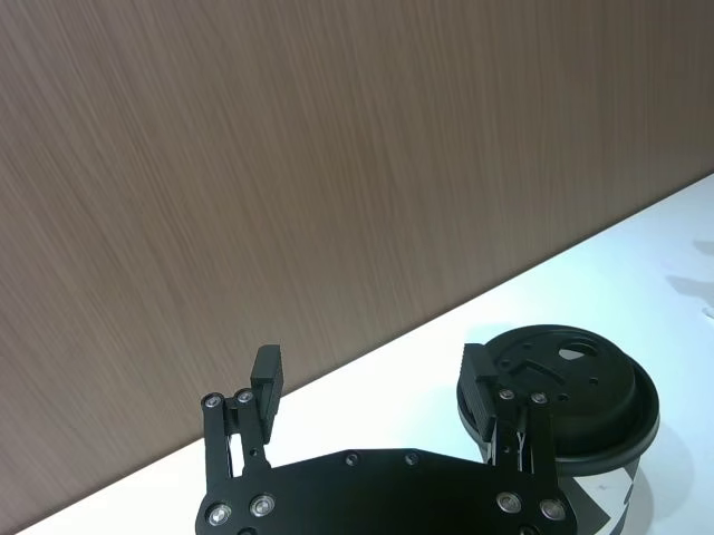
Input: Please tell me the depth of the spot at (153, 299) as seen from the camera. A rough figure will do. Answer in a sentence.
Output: From the look of it, the spot at (153, 299) is 34 cm from the camera.
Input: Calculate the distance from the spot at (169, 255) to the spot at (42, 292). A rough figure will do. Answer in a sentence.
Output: A string stretched from the spot at (169, 255) to the spot at (42, 292) would measure 9 cm.
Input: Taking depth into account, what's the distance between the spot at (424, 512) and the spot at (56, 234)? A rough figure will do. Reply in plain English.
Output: Straight-line distance, the spot at (424, 512) to the spot at (56, 234): 30 cm.
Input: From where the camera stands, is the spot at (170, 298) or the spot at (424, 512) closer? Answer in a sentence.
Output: Of the spot at (424, 512) and the spot at (170, 298), the one nearer the lens is the spot at (424, 512).
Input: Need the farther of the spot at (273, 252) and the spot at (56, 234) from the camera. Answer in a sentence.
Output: Between the spot at (273, 252) and the spot at (56, 234), the one lying at greater depth is the spot at (273, 252).
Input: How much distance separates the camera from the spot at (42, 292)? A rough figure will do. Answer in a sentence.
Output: The depth at the spot at (42, 292) is 30 cm.
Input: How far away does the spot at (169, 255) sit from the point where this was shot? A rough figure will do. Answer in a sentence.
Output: The spot at (169, 255) is at a depth of 33 cm.
